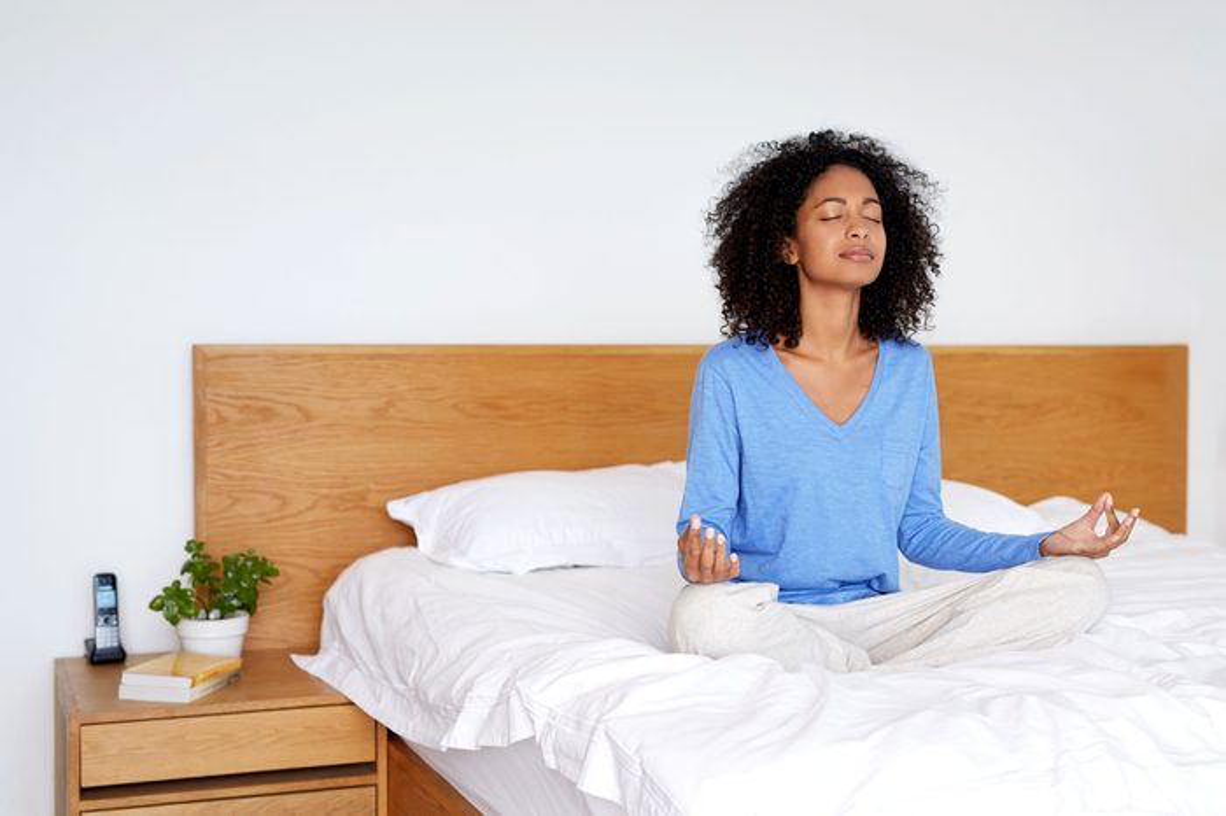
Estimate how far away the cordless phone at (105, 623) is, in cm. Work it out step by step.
Edge pixels: (101, 572), (106, 664)
True size across the view ~ 16.9 cm
Size in the image = sqrt((106 - 101)**2 + (664 - 572)**2) = 92 px
Focal length ~ 1530 px
Distance = focal length * true size / size in the image = 1530 * 16.9 / 92 = 281.1 cm
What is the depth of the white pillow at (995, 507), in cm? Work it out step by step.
Edge pixels: (941, 498), (1047, 529)
True size across the view ~ 21.3 cm
Size in the image = sqrt((1047 - 941)**2 + (529 - 498)**2) = 110 px
Distance = focal length * true size / size in the image = 1530 * 21.3 / 110 = 296.3 cm
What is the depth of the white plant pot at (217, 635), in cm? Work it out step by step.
Edge pixels: (176, 634), (249, 626)
True size across the view ~ 13.2 cm
Size in the image = sqrt((249 - 176)**2 + (634 - 626)**2) = 73 px
Distance = focal length * true size / size in the image = 1530 * 13.2 / 73 = 276.7 cm
